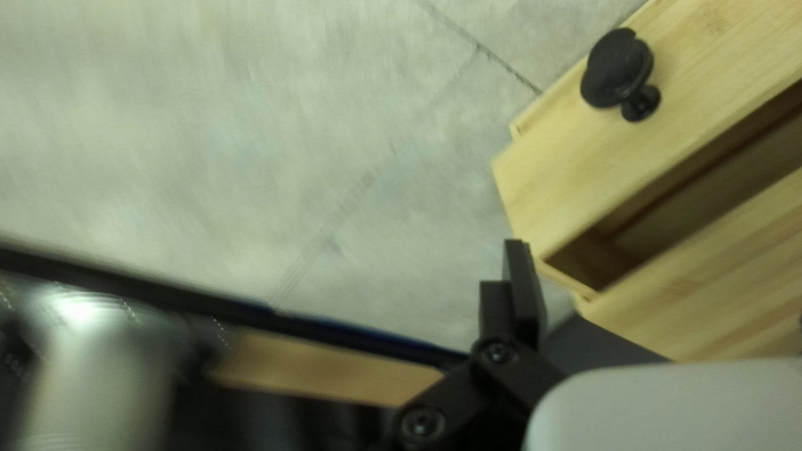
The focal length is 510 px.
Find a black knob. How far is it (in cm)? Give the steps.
Location: (619, 67)
Edges: (612, 106), (640, 40)
Size in pixels = √((640 − 612)² + (106 − 40)²) = 72 px
Actual size ≈ 2.7 cm
Depth = focal length × actual size ÷ size in pixels = 510 × 2.7 ÷ 72 = 19.1 cm
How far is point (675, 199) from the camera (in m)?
0.315
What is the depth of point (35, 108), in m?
0.302
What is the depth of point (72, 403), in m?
0.375
